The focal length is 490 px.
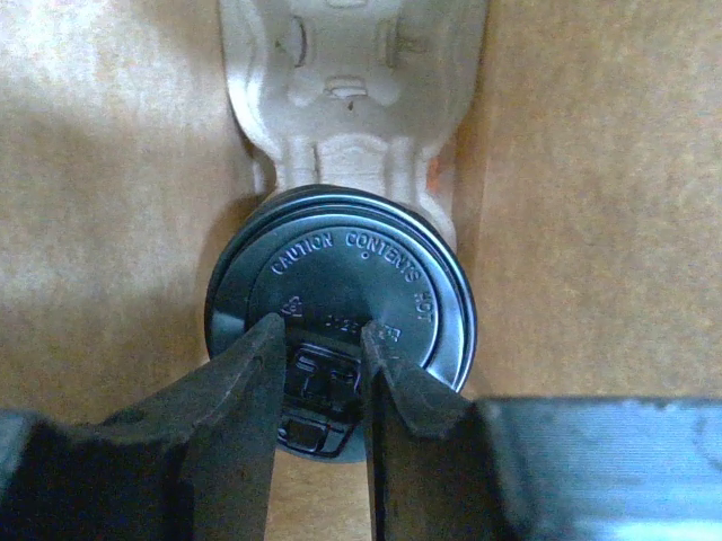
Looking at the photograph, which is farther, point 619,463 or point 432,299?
point 432,299

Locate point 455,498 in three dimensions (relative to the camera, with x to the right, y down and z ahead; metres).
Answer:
(0.008, 0.020, 0.042)

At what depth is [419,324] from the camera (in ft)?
0.513

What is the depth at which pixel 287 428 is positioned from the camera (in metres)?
0.151

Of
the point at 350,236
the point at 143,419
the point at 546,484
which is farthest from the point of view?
the point at 350,236

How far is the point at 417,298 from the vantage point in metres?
0.155

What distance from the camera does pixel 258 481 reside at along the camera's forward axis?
4.32 inches

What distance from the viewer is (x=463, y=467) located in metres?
0.039

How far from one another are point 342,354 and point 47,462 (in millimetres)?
120

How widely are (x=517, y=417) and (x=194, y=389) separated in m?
0.068

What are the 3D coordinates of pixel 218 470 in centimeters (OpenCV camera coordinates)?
(-2.2, 3.1, 7.5)

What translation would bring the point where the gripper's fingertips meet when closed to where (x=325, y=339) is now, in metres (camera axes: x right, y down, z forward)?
(0.001, 0.005, 0.007)

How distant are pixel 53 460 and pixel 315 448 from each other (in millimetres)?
118

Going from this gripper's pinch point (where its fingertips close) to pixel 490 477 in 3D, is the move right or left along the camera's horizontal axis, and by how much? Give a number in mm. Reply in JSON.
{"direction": "right", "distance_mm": 21}

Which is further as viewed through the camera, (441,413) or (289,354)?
(289,354)

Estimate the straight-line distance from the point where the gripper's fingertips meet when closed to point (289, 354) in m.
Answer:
0.016

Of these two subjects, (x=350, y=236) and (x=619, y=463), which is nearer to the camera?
(x=619, y=463)

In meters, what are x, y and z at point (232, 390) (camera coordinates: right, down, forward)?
(-0.024, 0.022, 0.088)

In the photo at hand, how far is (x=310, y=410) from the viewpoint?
0.151m

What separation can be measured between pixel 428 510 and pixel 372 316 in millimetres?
104

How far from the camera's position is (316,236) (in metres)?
0.155

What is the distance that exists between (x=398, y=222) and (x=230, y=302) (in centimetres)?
6.2

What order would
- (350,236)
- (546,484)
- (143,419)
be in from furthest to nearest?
(350,236)
(143,419)
(546,484)

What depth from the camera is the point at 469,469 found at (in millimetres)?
37

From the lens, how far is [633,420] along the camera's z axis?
35mm

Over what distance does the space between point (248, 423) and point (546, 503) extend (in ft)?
0.251
